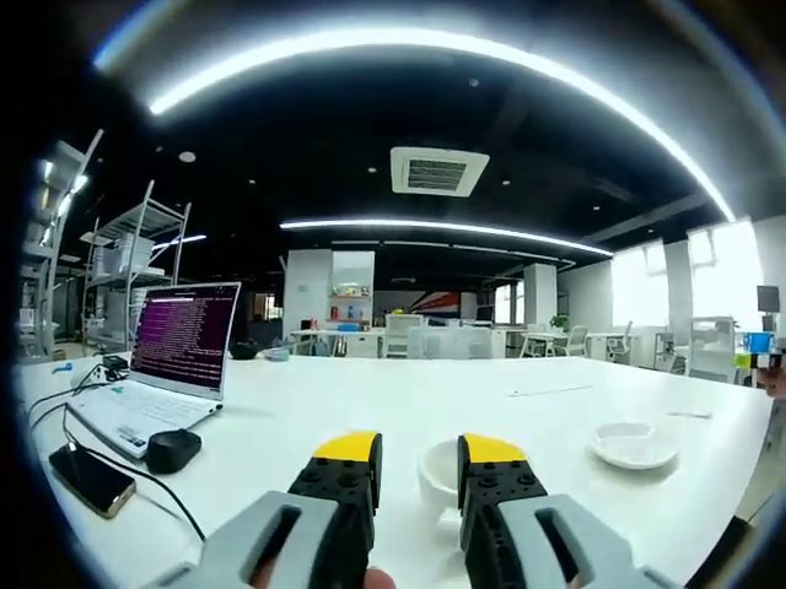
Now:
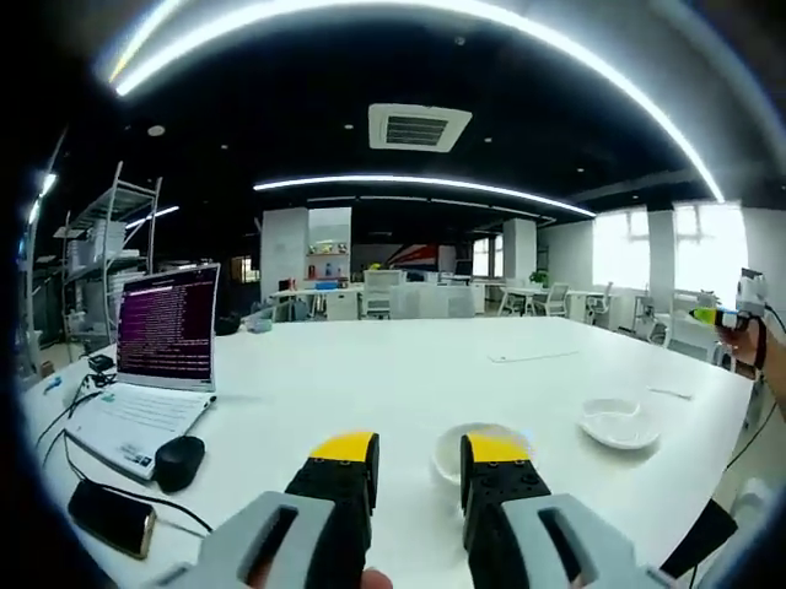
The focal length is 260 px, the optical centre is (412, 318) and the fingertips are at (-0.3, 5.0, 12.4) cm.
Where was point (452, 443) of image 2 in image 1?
[447, 454]
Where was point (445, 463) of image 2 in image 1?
[437, 473]
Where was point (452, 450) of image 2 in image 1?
[447, 462]
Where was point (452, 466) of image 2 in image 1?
[448, 478]
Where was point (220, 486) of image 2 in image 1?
[213, 481]
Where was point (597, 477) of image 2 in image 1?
[608, 499]
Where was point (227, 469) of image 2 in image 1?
[224, 467]
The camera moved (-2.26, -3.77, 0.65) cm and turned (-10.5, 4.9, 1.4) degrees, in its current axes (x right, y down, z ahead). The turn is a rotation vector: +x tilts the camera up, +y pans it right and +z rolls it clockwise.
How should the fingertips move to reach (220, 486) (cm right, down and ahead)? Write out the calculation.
Same point in image 1: (213, 481)
Lens distortion: too large to triangulate
Depth ≈ 18.0 cm
Right of the camera ≈ -21.3 cm
Down from the camera ≈ 18.6 cm
Offset = (right, down, depth) − fingertips = (-21.3, 18.6, 18.0) − (-0.3, 5.0, 12.4) = (-21.0, 13.6, 5.6) cm
Between the fingers? no
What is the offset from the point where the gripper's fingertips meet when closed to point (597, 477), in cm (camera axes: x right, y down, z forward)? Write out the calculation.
Same point in image 1: (608, 499)
Lens distortion: large, but it has little effect on this depth
Corrected for the turn = (608, 499) rotated by (10.5, -4.9, -1.4) degrees = (562, 425)
Disparity in y = 425 − 477 = -52 px
Pixels from centre = 425 − 318 = 107 px
Depth = (focal length × move down − pixels from centre × move ahead) ÷ disparity = (260 × (-3.77) − 107 × 0.65) ÷ (-52) = (-980.2 − 69.55) ÷ (-52) = -1049.75 ÷ (-52) = 20.2 cm
Right of the camera ≈ 21.6 cm
Down from the camera ≈ 18.7 cm
Offset = (right, down, depth) − fingertips = (21.6, 18.7, 20.2) − (-0.3, 5.0, 12.4) = (21.9, 13.7, 7.8) cm
Between the fingers? no
